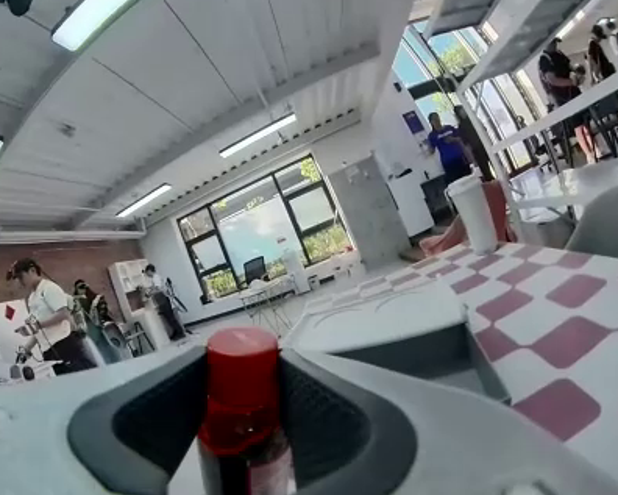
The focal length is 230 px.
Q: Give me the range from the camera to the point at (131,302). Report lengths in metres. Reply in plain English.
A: Looking through the camera, the point at (131,302) is about 3.82 meters away.
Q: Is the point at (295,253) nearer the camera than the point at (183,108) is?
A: nope
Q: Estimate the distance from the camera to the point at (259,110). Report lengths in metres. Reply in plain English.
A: The distance between the camera and the point at (259,110) comes out to 2.70 meters.
